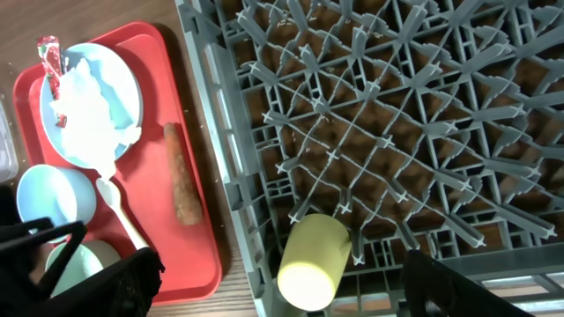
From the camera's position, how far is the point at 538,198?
30.7 cm

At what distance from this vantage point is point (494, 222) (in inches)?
12.38

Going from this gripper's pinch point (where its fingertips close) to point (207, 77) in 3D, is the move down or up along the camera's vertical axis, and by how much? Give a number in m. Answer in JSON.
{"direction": "up", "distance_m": 0.120}

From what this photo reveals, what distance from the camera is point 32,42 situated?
0.471 metres

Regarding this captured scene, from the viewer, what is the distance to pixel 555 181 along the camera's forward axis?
306 mm

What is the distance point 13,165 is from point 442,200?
676 millimetres

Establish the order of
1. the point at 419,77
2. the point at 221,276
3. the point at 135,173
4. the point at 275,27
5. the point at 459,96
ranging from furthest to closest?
the point at 135,173, the point at 221,276, the point at 275,27, the point at 459,96, the point at 419,77

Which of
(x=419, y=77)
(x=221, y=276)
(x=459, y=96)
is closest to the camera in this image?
(x=419, y=77)

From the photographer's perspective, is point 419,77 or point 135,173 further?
point 135,173

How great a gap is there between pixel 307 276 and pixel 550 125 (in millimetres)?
303

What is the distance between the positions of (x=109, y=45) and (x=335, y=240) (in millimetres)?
425

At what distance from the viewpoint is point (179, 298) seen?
42.1 cm

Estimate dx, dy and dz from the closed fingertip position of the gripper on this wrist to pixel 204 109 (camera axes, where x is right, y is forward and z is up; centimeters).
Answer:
(-7.6, 19.8, 8.4)

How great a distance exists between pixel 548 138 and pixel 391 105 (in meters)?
0.163

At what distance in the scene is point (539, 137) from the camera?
30.5 cm

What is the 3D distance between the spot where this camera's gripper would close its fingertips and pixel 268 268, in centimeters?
25.4

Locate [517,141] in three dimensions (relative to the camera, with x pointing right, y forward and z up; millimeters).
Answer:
(258, 306, 18)

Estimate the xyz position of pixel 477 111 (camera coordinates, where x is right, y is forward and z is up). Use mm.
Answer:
(210, 300, 49)

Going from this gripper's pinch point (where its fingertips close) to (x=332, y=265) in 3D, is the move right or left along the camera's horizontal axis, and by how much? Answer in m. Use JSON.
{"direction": "right", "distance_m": 0.053}

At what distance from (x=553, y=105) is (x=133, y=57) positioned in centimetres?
52.7

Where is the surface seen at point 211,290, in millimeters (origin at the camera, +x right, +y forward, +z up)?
(-97, 405, -188)

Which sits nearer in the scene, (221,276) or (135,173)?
(221,276)

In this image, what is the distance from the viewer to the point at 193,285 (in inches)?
16.93

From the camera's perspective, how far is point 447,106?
31.4 cm

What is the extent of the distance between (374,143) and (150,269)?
304 millimetres

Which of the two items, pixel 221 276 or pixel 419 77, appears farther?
pixel 221 276

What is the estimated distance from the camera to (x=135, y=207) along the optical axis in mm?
443
